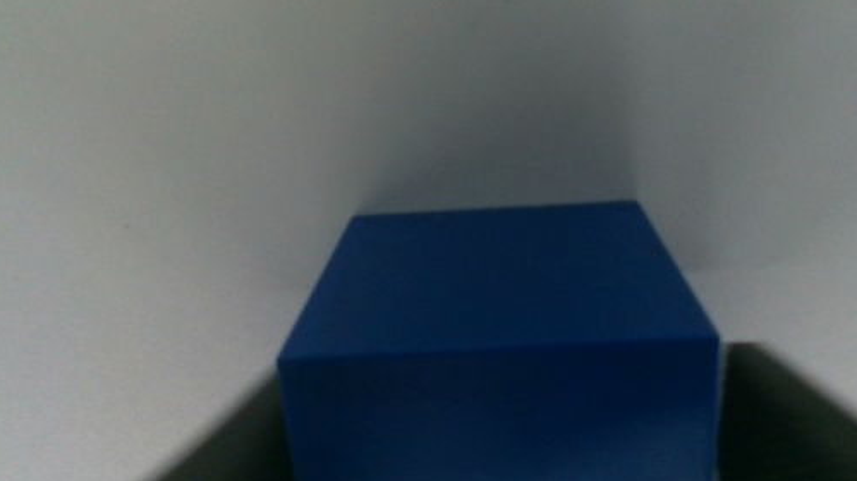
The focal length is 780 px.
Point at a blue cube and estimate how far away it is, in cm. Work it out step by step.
Pixel: (498, 361)
Edges: (279, 366), (717, 366)
Apparent size = 717 - 279 = 438 px
Actual size: about 5.2 cm
Distance from the camera = focal length * actual size / apparent size = 780 * 5.2 / 438 = 9.3 cm
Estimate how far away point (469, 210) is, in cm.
13.6
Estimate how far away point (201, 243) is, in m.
0.144
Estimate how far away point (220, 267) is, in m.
0.146
